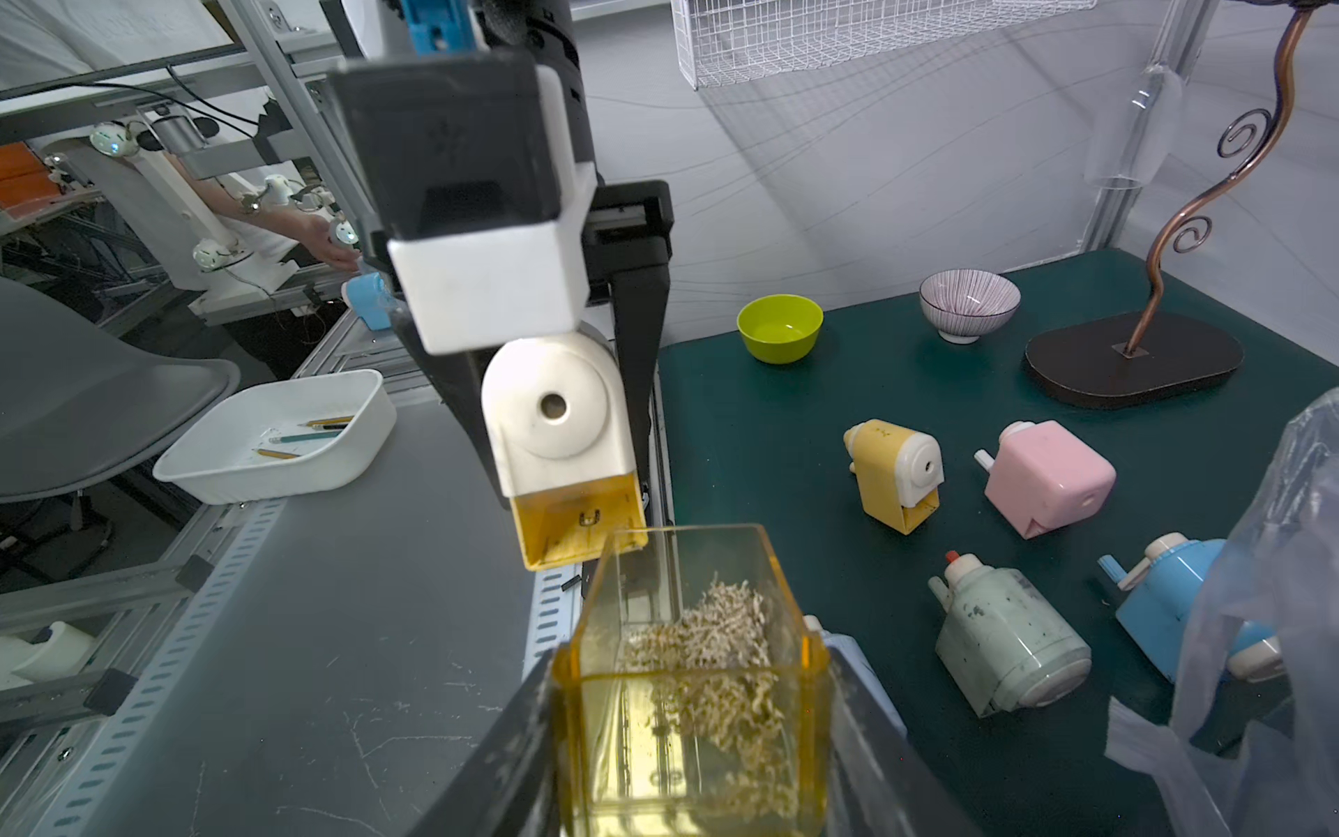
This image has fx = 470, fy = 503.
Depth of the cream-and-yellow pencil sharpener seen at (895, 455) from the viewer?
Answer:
The cream-and-yellow pencil sharpener seen at (895, 455) sits about 39.5 centimeters away.
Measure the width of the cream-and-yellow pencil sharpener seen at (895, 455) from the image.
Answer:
I'd say 7.2 centimeters.
